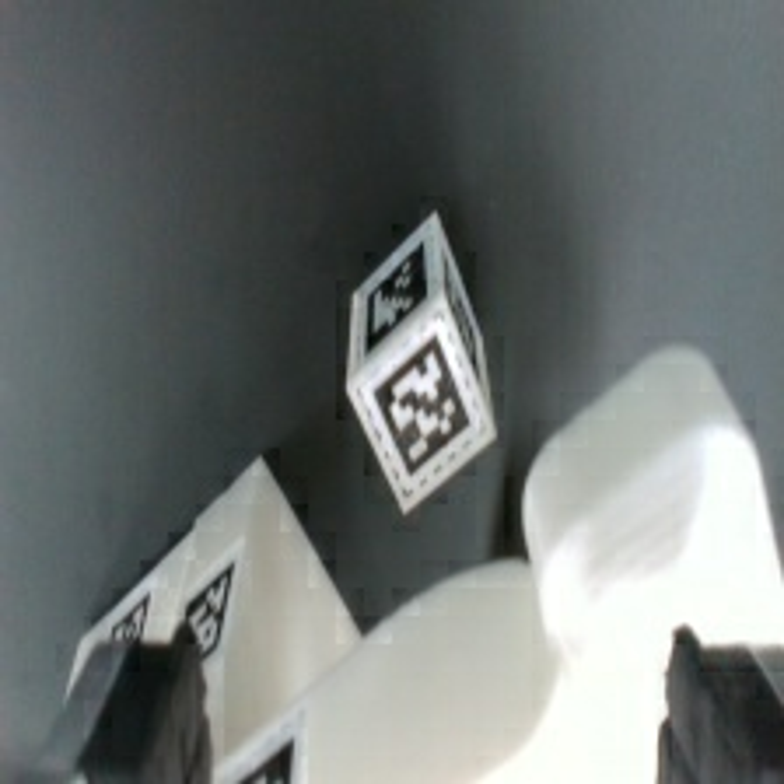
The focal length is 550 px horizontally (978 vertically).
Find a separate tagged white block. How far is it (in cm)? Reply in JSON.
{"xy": [418, 386], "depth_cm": 14.9}
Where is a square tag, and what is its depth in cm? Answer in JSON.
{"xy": [421, 411], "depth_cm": 15.2}
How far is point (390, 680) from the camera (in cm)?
11.1
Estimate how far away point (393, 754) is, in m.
0.103
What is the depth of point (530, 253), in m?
0.171
